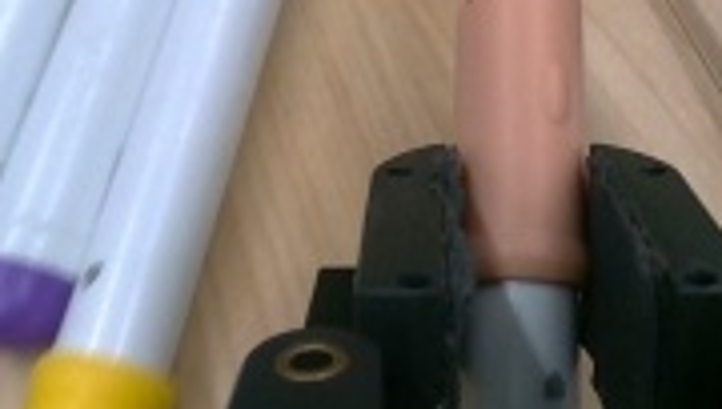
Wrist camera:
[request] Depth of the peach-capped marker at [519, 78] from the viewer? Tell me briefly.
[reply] The depth of the peach-capped marker at [519, 78] is 97mm.
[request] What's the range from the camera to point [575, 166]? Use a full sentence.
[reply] As far as I can tell, point [575, 166] is 94mm from the camera.
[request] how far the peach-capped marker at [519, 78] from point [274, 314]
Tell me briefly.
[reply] From the peach-capped marker at [519, 78] to point [274, 314] it is 50mm.
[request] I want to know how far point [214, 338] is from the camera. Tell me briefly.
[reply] The range from the camera to point [214, 338] is 123mm.
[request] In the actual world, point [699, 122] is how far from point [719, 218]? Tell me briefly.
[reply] The straight-line distance between point [699, 122] and point [719, 218] is 16mm.
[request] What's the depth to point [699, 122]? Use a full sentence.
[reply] As far as I can tell, point [699, 122] is 133mm from the camera.
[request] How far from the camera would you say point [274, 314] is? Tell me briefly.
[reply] The z-distance from the camera to point [274, 314] is 124mm.
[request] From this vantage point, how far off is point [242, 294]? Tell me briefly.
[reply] From the lens, point [242, 294] is about 125mm away.
